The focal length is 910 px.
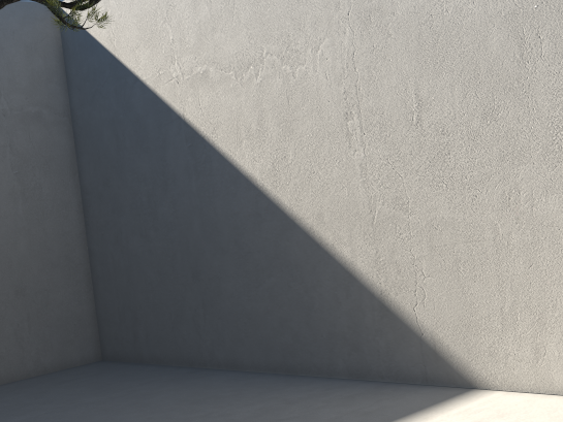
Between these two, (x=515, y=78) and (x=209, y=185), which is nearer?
(x=515, y=78)

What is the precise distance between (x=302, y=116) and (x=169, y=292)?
1740 mm

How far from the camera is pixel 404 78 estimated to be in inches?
189

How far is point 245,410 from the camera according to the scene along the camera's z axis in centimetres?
472

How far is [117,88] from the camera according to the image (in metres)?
6.51

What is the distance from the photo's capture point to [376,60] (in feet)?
16.1

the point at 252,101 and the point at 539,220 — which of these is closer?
the point at 539,220

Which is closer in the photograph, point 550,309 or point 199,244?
point 550,309

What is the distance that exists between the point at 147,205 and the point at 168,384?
4.47 ft

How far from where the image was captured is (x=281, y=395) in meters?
4.98

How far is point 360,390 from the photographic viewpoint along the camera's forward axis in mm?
4900

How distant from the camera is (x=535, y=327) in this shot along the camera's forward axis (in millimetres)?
4402

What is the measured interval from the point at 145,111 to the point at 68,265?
4.54 ft

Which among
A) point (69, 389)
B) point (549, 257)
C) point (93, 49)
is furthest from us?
point (93, 49)

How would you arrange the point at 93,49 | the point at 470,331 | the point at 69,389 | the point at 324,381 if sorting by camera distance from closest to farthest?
the point at 470,331 → the point at 324,381 → the point at 69,389 → the point at 93,49

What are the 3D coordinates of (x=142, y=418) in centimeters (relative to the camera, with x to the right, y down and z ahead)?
(-74, 110, 478)

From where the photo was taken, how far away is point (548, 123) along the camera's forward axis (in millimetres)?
4278

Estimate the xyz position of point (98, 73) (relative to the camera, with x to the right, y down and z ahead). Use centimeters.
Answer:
(-133, -100, 665)

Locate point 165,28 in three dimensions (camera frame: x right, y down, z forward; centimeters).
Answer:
(-77, -121, 608)

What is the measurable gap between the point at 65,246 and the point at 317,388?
104 inches

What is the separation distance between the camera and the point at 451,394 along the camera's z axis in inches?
180

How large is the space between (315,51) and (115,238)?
92.1 inches

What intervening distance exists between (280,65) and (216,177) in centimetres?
89
